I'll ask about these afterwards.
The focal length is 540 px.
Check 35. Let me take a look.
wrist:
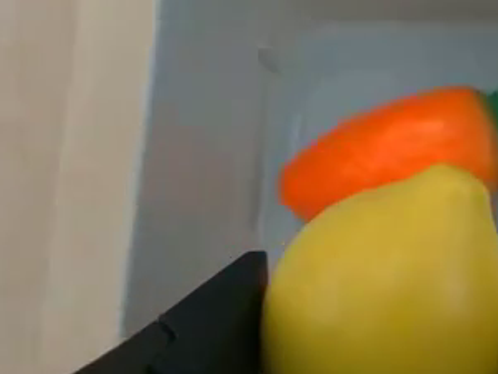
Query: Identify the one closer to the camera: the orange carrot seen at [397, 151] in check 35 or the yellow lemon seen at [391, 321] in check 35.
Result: The yellow lemon.
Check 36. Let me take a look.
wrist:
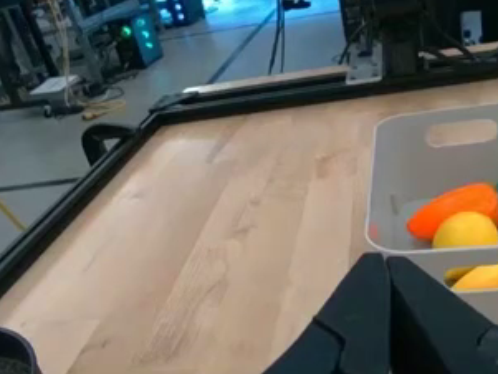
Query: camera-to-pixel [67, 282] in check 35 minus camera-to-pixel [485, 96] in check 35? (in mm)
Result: Roughly 65 millimetres.
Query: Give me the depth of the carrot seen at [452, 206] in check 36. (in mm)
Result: Roughly 373 millimetres.
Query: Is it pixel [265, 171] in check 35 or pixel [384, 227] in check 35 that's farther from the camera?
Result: Pixel [265, 171] in check 35.
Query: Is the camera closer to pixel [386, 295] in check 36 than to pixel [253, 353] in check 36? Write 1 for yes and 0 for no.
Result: 1
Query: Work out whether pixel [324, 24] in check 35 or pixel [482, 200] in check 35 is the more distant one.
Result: Pixel [324, 24] in check 35.
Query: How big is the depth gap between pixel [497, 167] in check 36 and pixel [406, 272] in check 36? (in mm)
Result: Roughly 322 millimetres.
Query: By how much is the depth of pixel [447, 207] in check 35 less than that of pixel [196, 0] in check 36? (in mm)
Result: 4971 millimetres.
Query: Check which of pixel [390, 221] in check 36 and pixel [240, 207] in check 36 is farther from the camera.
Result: Pixel [240, 207] in check 36.
